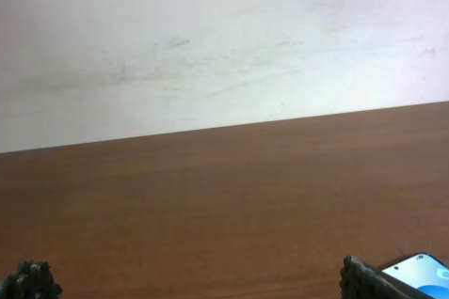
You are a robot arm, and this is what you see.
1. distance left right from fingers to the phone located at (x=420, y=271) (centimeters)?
right: 19.6
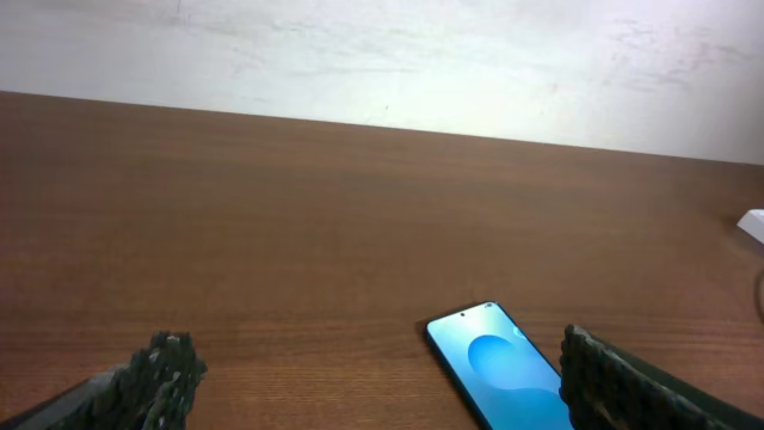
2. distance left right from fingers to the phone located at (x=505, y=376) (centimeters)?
right: 8.9
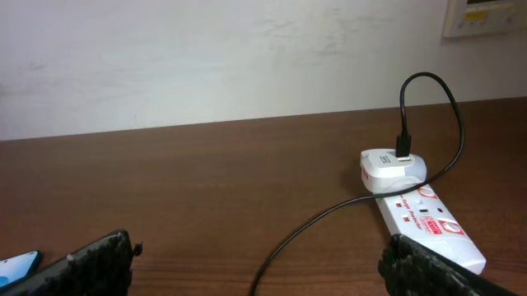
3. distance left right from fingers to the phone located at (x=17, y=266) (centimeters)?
left: 28.4
